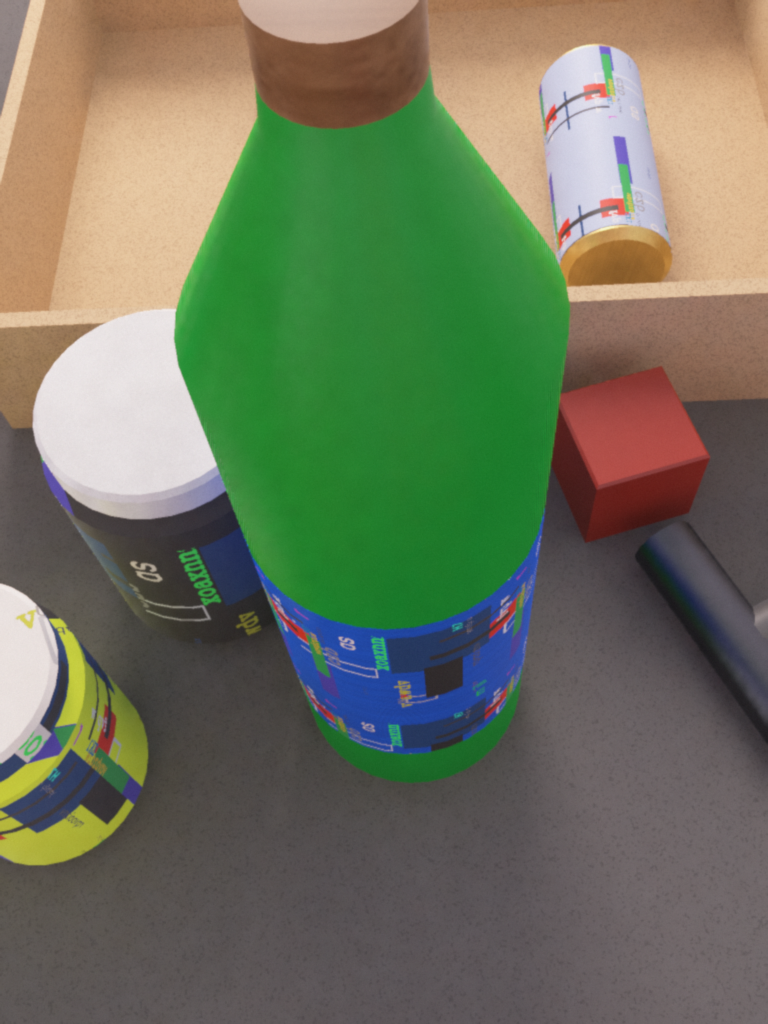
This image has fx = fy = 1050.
How far off is the cube at (626, 454) from the bottle at (378, 385)?
[A] 15.0 centimeters
[B] 40.1 centimeters
[C] 24.5 centimeters
[C]
Report the depth value at the bottle at (378, 385).
[A] 14.2 centimeters
[B] 20.0 centimeters
[B]
Pixel (119, 811) or the can at (602, 171), which one's closer?
[A] the can at (602, 171)
[B] pixel (119, 811)
[B]
In this photo, does the cube at (626, 454) lie less than 20 centimeters from the point the shot was taken from?
[A] No
[B] Yes
[A]
how far is the can at (602, 171) from the jar at (147, 482) in real life
[A] 27.7 centimeters
[B] 9.3 centimeters
[C] 47.7 centimeters
[D] 16.1 centimeters
[A]
Tell me how far into the scene pixel (315, 511) sits, measured from the camera.
[A] 22.7 centimeters
[B] 11.4 centimeters
[A]
Can you tell me which is farther away, the jar at (147, 482) or pixel (534, 166)?
[A] the jar at (147, 482)
[B] pixel (534, 166)
[B]
